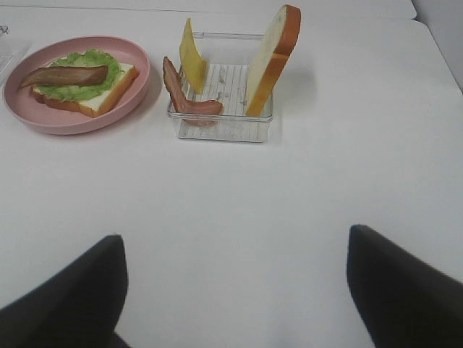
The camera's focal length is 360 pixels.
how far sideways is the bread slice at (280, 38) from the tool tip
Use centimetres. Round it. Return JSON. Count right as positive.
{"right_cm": 6}

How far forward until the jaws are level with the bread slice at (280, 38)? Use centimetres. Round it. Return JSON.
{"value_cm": 34}

